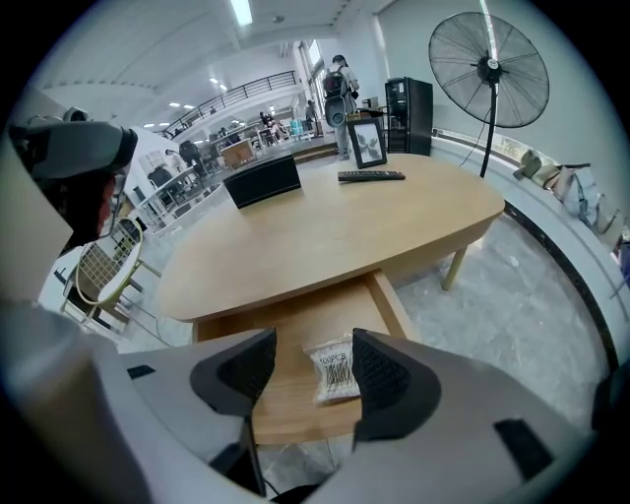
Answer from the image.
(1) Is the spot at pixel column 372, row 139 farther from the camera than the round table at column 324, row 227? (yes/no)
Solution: yes
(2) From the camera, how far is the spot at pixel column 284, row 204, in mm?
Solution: 344 mm.
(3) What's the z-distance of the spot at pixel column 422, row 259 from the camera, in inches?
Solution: It's 7.5 in away.
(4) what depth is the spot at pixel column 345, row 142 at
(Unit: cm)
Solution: It's 208.0 cm away.
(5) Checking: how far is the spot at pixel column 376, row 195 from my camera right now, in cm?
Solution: I'd estimate 28.3 cm.
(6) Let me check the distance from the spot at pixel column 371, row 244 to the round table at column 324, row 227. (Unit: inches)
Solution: 3.3 in
